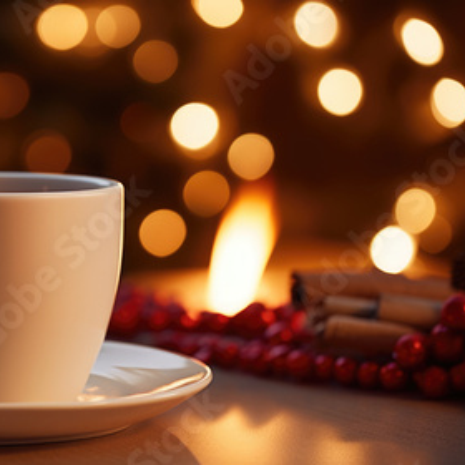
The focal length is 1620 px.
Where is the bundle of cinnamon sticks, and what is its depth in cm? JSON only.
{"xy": [367, 308], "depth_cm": 66.4}
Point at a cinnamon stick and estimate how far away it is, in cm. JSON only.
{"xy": [382, 309], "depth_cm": 65.3}
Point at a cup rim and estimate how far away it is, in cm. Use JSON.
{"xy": [82, 181], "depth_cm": 57.7}
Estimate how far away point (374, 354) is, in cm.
64.9
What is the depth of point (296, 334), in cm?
69.5
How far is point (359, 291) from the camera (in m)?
0.678
